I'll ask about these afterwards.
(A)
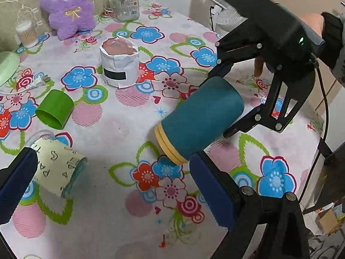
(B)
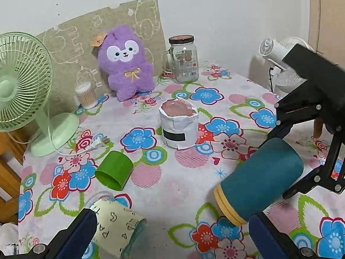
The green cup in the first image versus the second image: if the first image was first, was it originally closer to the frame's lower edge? no
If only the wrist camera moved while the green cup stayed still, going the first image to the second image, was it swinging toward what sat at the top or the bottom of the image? the top
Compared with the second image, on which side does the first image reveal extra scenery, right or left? right
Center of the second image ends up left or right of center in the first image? left
